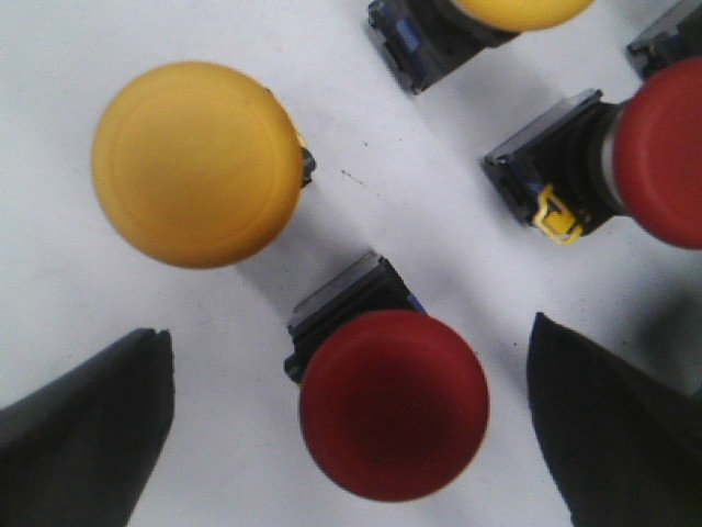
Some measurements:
- Q: how far are the fingertips from the yellow button seen at x=199, y=150 (millimetres)? Roughly is fine.
= 59
